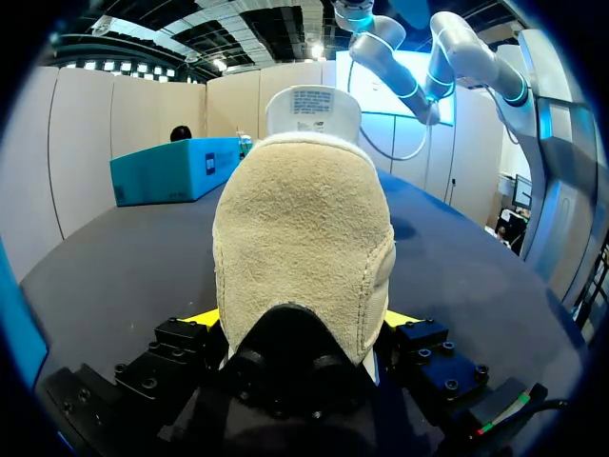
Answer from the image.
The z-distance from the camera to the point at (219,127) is 234 cm.
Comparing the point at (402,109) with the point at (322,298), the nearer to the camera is the point at (322,298).
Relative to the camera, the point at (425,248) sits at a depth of 24 cm.
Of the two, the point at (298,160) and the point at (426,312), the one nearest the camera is the point at (298,160).
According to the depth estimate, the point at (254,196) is 7 cm from the camera.
